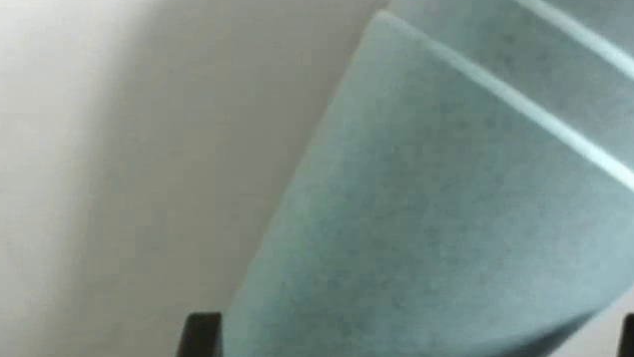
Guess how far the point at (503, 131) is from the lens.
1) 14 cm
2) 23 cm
1)
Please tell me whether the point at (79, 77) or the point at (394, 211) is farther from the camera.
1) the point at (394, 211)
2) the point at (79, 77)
2)
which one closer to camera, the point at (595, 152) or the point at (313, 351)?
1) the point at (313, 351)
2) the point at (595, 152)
2)
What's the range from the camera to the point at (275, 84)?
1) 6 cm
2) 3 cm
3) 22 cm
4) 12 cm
3)
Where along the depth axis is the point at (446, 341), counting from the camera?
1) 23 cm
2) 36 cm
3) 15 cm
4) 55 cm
3)
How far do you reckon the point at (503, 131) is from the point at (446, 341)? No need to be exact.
5 cm
